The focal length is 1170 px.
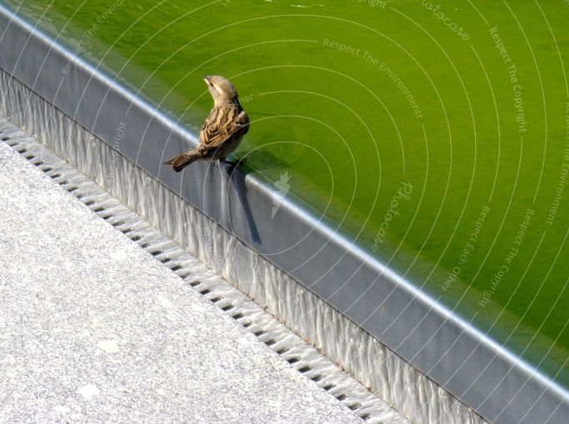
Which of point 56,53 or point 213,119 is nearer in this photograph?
point 213,119

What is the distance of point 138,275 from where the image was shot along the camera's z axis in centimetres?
394

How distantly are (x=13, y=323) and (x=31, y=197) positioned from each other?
0.82 meters

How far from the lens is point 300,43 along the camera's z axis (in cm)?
473

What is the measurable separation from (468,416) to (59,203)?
1.87 meters

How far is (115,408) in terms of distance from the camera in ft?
10.8

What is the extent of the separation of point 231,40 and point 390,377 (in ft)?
6.05

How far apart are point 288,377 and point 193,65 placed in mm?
1539

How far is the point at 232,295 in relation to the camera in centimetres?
392

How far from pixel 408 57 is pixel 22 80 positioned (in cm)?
154

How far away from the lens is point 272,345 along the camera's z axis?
3666mm

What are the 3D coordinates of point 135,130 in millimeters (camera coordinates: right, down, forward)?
(-526, -288, 4132)

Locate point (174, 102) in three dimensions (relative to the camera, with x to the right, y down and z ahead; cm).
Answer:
(-39, -39, 417)

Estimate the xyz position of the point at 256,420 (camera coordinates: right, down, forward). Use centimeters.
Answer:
(-8, 59, 328)

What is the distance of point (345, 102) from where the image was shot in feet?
14.1

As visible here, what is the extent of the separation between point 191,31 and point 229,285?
4.29ft

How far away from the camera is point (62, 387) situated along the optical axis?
337 cm

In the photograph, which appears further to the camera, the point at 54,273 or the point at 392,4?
the point at 392,4

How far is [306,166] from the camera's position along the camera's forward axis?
3.91 m

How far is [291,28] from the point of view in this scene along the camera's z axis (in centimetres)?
482
